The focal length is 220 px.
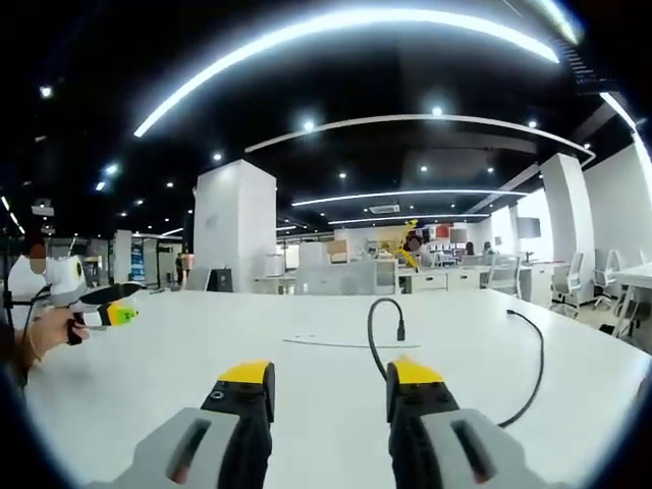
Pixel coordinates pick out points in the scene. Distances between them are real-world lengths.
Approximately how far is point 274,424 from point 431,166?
4.781 metres

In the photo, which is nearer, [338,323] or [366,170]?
[338,323]

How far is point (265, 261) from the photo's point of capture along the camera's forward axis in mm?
2808

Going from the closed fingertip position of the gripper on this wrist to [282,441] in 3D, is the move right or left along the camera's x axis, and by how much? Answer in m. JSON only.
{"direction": "left", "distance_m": 0.057}

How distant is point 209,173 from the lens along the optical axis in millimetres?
2999

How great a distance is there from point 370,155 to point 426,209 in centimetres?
269.0

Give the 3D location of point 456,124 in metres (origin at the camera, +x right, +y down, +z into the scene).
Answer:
(1.933, -2.022, 2.350)

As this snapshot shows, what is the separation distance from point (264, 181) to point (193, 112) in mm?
1778

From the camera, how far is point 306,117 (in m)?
2.471

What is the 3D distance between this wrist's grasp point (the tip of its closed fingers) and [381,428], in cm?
13.7

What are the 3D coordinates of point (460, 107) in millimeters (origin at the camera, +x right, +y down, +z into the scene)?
(1777, -2034, 1939)

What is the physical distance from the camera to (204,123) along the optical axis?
2190mm

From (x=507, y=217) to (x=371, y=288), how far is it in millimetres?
6257

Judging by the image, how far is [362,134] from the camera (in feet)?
9.781

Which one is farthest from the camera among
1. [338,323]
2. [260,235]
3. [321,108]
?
[260,235]

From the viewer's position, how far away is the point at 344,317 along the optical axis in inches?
25.57

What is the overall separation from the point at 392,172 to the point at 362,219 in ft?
5.050

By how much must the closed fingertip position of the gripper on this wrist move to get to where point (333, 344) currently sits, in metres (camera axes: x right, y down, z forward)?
(-0.001, 0.125, 0.298)

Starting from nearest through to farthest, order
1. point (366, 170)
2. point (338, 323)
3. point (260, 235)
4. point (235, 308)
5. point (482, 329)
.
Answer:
point (482, 329)
point (338, 323)
point (235, 308)
point (260, 235)
point (366, 170)

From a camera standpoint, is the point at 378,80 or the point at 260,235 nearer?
the point at 378,80

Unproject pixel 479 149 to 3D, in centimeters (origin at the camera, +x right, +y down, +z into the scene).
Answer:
(278.6, -202.9, 287.4)

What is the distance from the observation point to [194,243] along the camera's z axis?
3.083 metres

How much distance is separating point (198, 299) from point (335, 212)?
477.3cm

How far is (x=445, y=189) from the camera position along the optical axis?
15.069 feet

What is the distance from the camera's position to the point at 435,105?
2.042 meters

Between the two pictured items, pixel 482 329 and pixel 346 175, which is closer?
pixel 482 329

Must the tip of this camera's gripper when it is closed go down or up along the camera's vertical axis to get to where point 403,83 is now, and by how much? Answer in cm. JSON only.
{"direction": "up", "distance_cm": 207.7}
